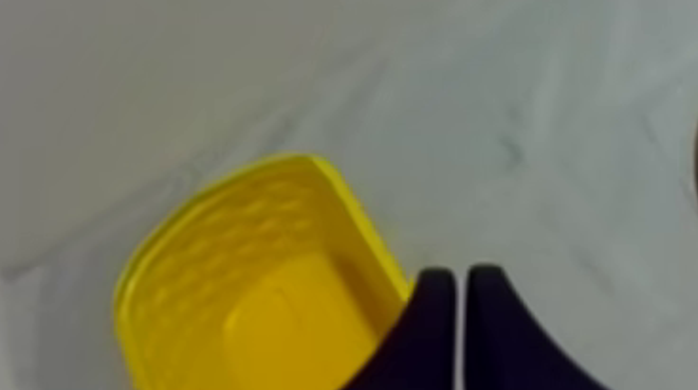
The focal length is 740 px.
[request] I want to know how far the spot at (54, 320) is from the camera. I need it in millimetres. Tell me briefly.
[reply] Roughly 689 millimetres.
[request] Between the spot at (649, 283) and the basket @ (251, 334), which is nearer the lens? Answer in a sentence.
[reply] The spot at (649, 283) is closest.
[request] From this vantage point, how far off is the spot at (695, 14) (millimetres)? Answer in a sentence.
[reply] I'd say 573 millimetres.
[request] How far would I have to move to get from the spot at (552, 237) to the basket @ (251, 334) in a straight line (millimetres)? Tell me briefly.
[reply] Somewhere around 252 millimetres.
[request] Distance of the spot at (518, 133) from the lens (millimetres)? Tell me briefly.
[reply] Roughly 589 millimetres from the viewpoint.
